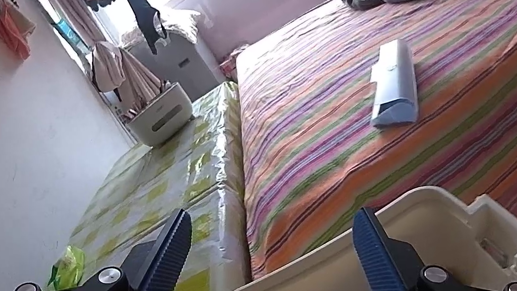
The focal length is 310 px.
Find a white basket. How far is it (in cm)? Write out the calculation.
Pixel: (162, 114)
Opposite edges: (138, 141), (187, 95)
Size in the image = sqrt((187 - 138)^2 + (141 - 95)^2) = 67 px
Actual size: about 20.1 cm
Distance from the camera = focal length * actual size / size in the image = 310 * 20.1 / 67 = 93.0 cm
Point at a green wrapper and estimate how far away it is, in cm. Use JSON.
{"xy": [69, 264], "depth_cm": 44.3}
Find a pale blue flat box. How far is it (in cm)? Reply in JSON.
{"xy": [394, 89], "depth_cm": 30.2}
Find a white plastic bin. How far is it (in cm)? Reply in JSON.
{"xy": [509, 242], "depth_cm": 14.5}
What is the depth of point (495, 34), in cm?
33.0
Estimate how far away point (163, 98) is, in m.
0.85
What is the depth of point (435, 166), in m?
0.28
